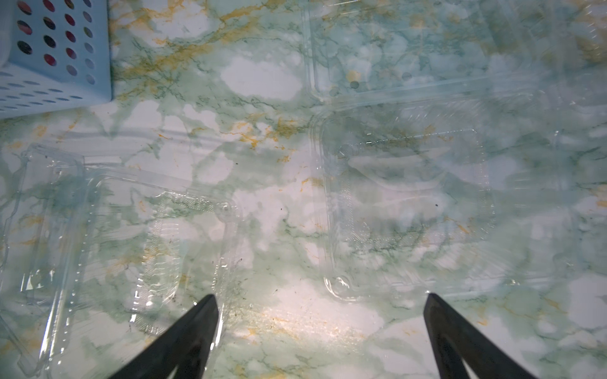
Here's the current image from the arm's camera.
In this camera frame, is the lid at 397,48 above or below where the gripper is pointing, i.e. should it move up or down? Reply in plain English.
To face the lid at 397,48 head-on, the arm should shift in its camera frame up.
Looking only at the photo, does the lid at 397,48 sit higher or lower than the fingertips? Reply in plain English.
The lid at 397,48 is higher in the photo.
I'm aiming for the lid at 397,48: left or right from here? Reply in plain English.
Relative to the gripper, the lid at 397,48 is on the right.
